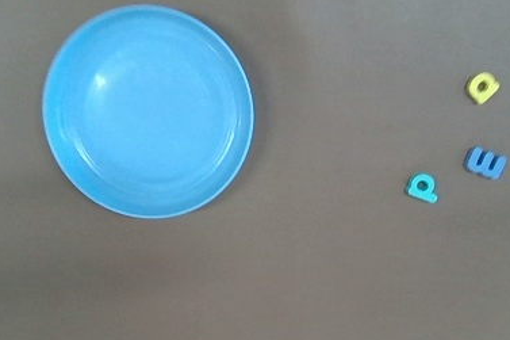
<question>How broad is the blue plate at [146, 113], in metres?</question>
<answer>around 0.198 m</answer>
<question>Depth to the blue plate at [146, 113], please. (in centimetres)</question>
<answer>around 51.0 cm</answer>
